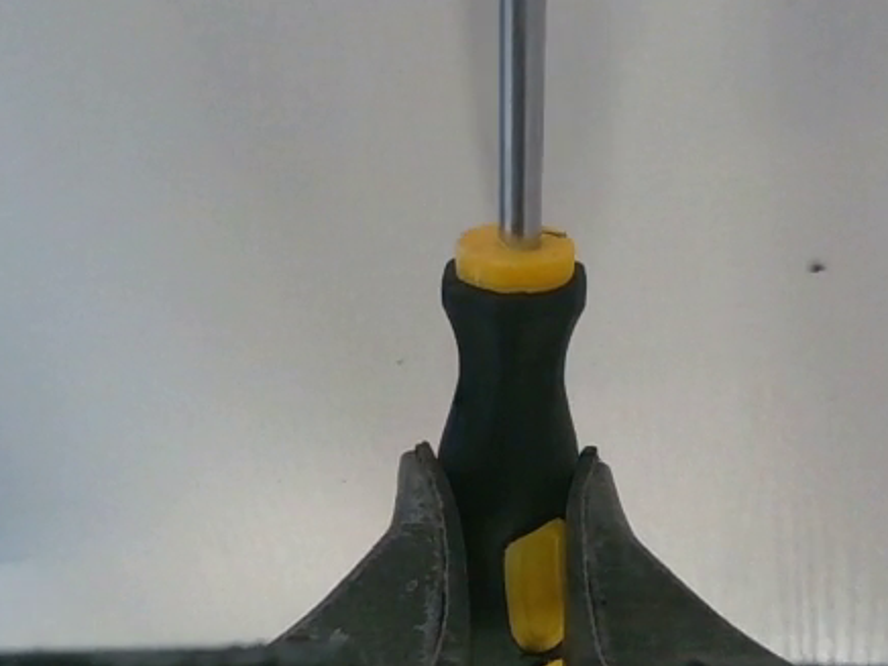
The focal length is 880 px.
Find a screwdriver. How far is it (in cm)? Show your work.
Location: (516, 275)
Endpoints: (454, 328), (572, 331)
Size in the image = sqrt((572 - 454)^2 + (331 - 328)^2) = 118 px
True size ≈ 1.7 cm
Depth = focal length * true size / size in the image = 880 * 1.7 / 118 = 12.7 cm
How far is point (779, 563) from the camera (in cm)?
22.9
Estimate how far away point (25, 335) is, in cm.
22.8
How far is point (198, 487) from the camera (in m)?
0.24
